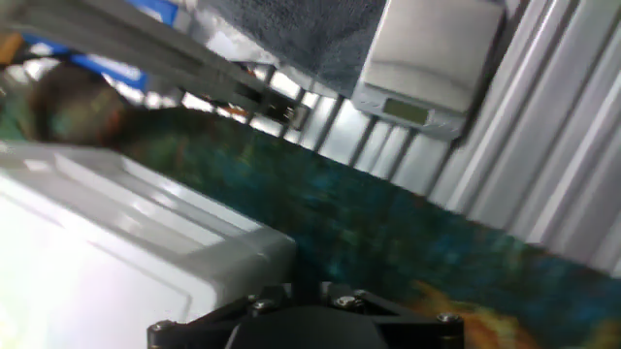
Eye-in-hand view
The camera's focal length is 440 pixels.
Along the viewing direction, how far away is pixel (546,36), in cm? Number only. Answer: 42.1
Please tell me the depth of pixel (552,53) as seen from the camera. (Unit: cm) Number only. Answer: 42.3
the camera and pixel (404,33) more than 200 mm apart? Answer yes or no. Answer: yes
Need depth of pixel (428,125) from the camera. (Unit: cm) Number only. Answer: 42.5
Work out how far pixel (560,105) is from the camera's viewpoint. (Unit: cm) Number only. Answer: 42.7
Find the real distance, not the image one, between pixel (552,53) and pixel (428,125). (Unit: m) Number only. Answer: 0.137
